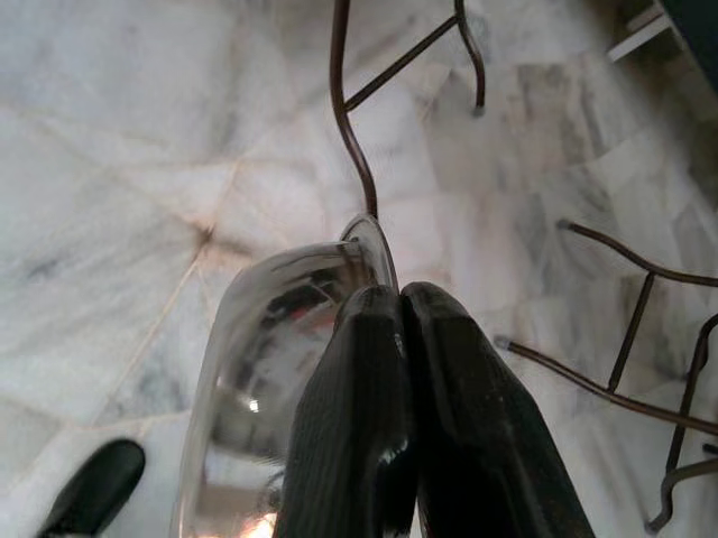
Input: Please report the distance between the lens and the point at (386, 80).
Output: Approximately 81.5 cm
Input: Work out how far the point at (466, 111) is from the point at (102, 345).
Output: Approximately 90.1 cm
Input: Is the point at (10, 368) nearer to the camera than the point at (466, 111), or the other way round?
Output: The point at (10, 368)
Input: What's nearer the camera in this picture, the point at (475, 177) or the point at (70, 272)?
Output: The point at (70, 272)
